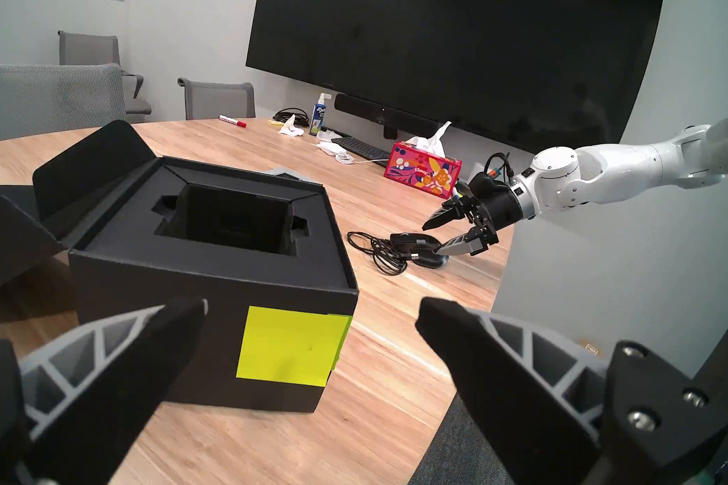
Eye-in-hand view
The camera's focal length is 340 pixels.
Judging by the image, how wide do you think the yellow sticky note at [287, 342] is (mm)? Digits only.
79
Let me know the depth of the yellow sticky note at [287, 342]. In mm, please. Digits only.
261
